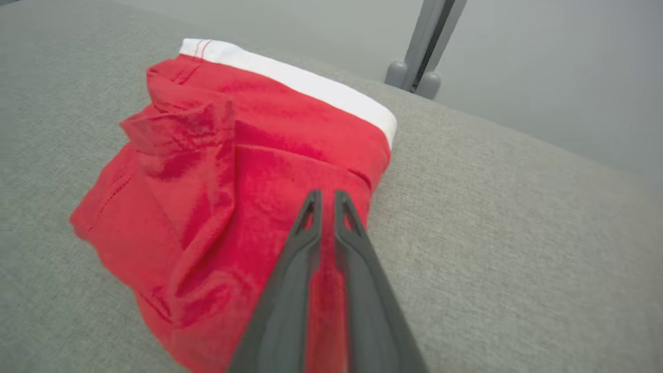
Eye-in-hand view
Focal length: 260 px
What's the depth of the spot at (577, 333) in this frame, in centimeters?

13.8 centimeters.

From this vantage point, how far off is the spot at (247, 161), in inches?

4.8 inches.

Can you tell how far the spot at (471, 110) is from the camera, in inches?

20.4 inches.

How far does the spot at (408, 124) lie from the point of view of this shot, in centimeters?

23.4 centimeters.

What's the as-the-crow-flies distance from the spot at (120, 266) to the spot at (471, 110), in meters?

0.591 meters.

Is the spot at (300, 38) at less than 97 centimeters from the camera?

Yes.

